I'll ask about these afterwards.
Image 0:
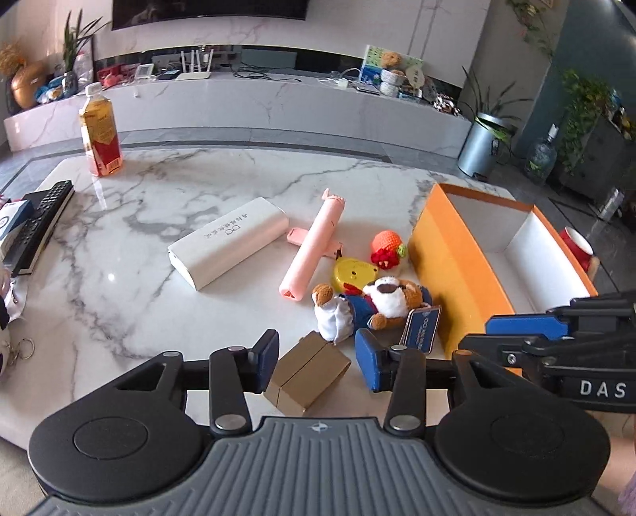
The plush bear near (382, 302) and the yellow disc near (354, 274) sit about 0.07 m from each other.
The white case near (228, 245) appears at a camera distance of 0.34 m.
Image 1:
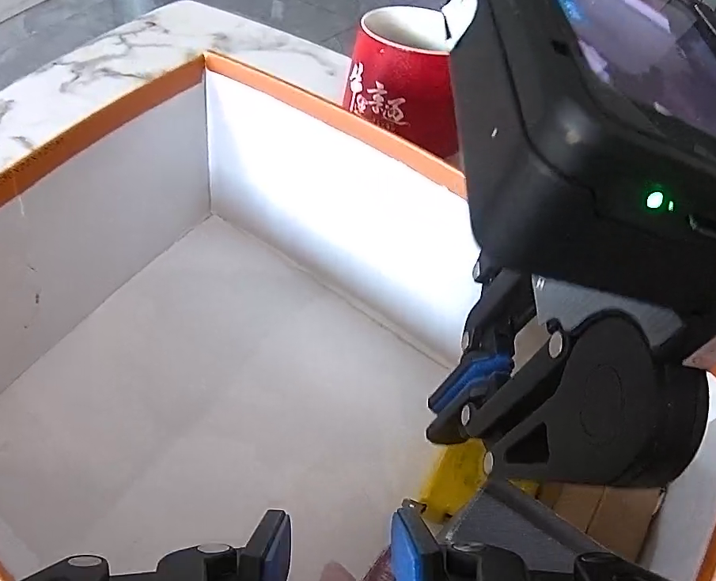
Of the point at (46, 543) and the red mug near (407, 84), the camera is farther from the red mug near (407, 84).
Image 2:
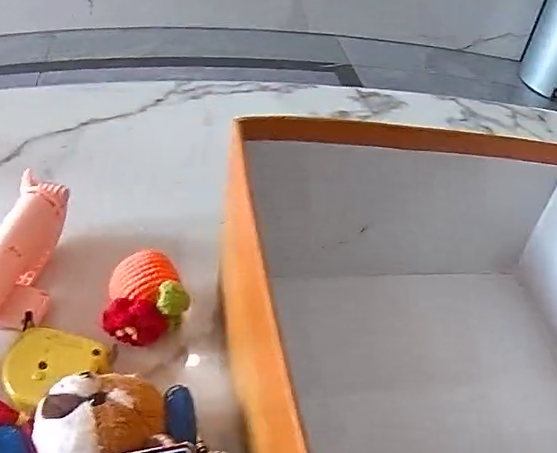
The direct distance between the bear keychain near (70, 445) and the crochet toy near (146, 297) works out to 0.11 m.
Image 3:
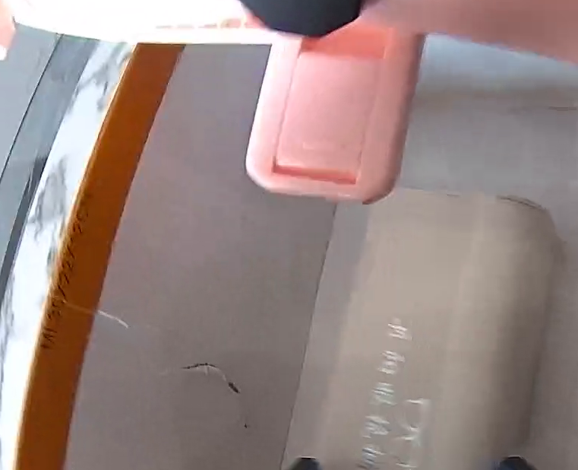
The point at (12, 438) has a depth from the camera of 0.28 m.
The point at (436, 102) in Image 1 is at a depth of 0.35 m.
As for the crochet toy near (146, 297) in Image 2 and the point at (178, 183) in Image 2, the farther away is the point at (178, 183) in Image 2.
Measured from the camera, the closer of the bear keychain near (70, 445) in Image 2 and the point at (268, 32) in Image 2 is the bear keychain near (70, 445) in Image 2.
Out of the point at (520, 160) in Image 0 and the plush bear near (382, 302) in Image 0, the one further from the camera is the point at (520, 160) in Image 0.
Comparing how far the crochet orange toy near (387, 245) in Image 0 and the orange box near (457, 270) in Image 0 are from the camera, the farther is the crochet orange toy.
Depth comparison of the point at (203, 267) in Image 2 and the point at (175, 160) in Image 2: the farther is the point at (175, 160) in Image 2.
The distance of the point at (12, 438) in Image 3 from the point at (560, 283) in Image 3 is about 0.28 m.
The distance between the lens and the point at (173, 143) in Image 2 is 0.52 m.
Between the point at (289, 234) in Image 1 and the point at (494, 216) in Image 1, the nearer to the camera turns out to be the point at (494, 216) in Image 1.
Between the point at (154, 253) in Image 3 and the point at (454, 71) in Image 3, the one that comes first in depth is the point at (154, 253) in Image 3.
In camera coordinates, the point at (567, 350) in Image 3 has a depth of 0.13 m.
